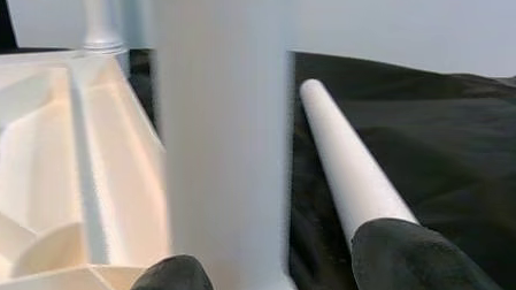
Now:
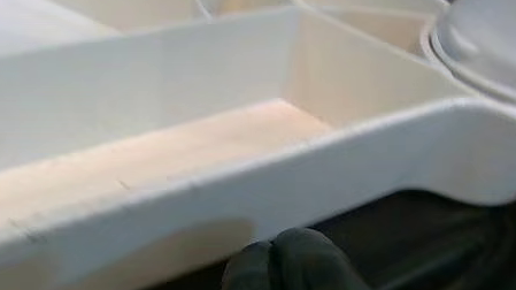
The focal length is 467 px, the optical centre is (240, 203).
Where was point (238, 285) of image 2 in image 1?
on the gripper
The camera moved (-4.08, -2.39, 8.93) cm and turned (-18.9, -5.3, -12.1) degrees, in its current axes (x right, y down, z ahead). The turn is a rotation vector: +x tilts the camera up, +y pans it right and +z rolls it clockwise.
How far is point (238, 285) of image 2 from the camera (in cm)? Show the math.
Match in image 1: it moves with the camera, so can't triangulate
Estimated depth: about 7.4 cm
